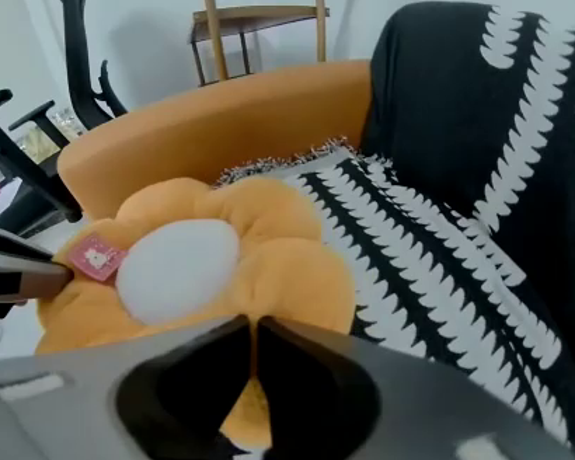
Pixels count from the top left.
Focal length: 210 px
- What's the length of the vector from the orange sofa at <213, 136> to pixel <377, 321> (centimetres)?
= 30.3
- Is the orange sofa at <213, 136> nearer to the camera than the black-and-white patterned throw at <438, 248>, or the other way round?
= black-and-white patterned throw
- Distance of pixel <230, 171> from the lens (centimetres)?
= 31.8
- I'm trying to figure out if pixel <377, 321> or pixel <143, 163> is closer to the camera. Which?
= pixel <377, 321>
